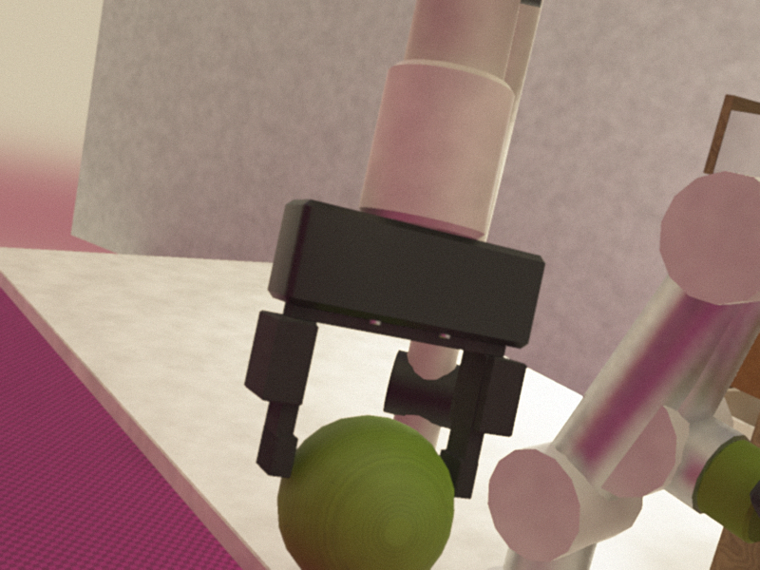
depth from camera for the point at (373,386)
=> 1426 millimetres
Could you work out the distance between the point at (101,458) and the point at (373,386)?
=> 1587 millimetres
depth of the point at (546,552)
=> 757 millimetres
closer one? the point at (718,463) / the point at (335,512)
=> The point at (335,512)
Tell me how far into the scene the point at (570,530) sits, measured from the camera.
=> 740 millimetres
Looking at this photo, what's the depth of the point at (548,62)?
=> 3735 millimetres
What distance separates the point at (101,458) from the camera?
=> 2728 millimetres
